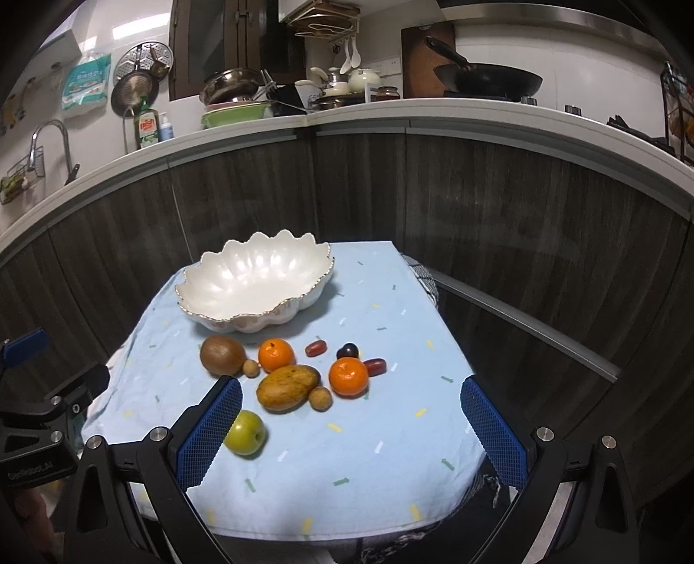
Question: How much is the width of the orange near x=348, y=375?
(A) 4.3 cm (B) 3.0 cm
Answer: A

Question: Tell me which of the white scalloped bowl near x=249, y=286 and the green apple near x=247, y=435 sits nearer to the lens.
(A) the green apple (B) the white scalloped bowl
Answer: A

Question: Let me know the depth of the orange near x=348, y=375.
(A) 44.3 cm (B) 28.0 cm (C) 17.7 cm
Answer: B

